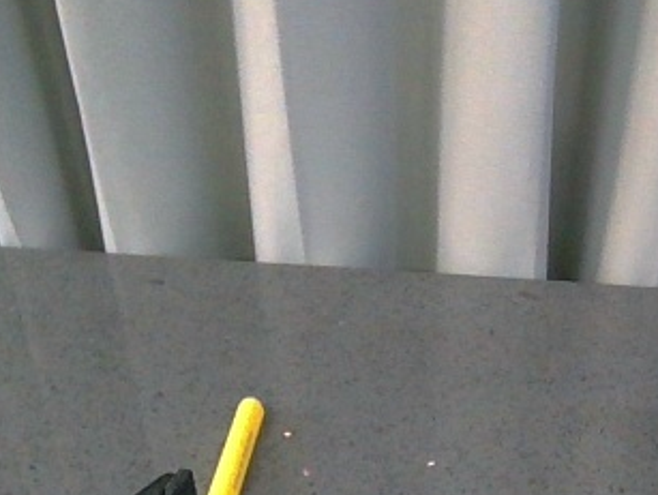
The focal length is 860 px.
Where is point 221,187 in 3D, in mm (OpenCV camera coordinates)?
(-84, -47, 718)

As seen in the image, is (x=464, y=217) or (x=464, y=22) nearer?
(x=464, y=22)

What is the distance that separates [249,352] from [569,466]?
22.8cm

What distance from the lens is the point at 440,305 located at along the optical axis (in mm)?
633

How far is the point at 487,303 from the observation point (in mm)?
631

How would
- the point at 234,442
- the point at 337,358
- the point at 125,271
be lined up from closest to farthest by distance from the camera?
the point at 234,442 → the point at 337,358 → the point at 125,271

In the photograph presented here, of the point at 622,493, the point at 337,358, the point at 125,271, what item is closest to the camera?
the point at 622,493

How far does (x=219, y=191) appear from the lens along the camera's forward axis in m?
0.72

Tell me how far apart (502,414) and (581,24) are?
28.1 centimetres

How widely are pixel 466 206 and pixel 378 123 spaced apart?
90mm

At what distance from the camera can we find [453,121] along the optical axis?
2.050 ft

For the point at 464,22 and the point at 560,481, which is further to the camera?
the point at 464,22

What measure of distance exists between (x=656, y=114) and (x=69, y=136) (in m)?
0.45

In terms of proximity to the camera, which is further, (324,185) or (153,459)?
(324,185)

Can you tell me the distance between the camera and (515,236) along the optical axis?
0.65m

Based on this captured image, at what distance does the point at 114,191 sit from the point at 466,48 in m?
0.29

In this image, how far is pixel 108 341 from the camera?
1.983 feet

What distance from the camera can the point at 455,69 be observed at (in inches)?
23.87

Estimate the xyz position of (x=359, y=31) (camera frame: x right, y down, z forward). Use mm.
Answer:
(22, -148, 608)

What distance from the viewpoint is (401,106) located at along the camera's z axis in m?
0.65

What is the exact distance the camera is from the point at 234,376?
0.56m

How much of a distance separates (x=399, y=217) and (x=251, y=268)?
124 millimetres

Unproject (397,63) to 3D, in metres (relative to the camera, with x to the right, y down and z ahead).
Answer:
(0.051, -0.133, 0.634)
